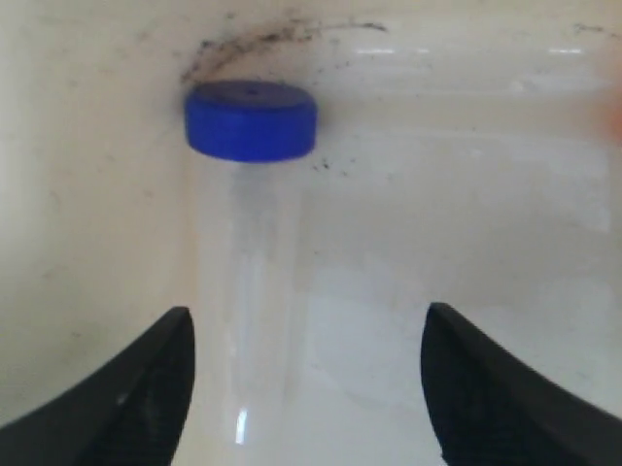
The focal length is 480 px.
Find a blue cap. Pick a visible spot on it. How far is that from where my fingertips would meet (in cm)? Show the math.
Where the fingertips would meet: at (307, 341), depth: about 12.0 cm
Blue cap: at (252, 119), depth: about 11.0 cm
Forward = object depth - fingertip depth = 11.0 - 12.0 = -1.0 cm
Right of the fingertips: about -1.3 cm
Down from the fingertips: about -5.4 cm
Total distance = sqrt(forward^2 + right^2 + down^2) = sqrt((-1.0)^2 + (-1.3)^2 + (-5.4)^2) = 5.6 cm
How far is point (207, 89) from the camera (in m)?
0.121
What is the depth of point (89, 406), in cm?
7.3
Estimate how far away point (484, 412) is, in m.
0.081
